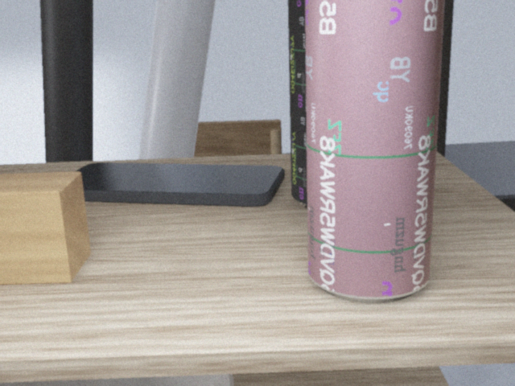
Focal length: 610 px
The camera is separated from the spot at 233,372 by 22.3cm.
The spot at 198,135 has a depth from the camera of 187.3cm.
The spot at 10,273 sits 27.9cm from the camera.
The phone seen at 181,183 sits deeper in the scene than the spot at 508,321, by 16.9cm.
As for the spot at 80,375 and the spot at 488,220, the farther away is the spot at 488,220.
